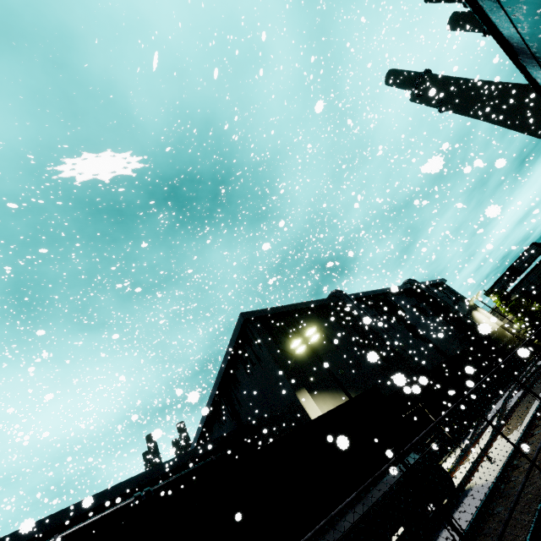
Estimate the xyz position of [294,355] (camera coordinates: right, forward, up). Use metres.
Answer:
(1.99, 22.39, -7.03)

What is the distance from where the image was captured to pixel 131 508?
58.8ft

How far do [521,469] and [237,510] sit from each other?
7606mm

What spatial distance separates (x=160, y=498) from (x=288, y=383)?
1198 cm

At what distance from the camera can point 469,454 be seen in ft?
43.5

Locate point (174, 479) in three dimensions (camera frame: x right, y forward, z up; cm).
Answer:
(-706, 1991, -1540)

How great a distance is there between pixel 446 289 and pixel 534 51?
52.9 m

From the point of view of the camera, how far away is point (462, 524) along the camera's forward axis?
7.24m

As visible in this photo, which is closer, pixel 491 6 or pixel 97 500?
pixel 491 6

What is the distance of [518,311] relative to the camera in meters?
40.2

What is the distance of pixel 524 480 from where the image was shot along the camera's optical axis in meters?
3.53

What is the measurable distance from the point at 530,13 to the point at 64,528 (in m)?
27.9

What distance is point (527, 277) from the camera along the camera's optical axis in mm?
41125

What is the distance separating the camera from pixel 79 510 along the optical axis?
1752 centimetres

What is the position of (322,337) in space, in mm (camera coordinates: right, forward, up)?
(4925, 25625, -6366)

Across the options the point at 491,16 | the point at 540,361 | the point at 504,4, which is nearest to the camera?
the point at 504,4

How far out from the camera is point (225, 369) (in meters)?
26.0

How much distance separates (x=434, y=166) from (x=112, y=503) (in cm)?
2677

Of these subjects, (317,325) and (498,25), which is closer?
(498,25)

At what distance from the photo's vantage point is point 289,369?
20.3 meters

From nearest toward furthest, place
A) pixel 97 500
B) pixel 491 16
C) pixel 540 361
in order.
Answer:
1. pixel 491 16
2. pixel 97 500
3. pixel 540 361

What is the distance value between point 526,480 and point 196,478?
914 inches

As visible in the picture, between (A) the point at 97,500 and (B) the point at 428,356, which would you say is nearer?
(A) the point at 97,500
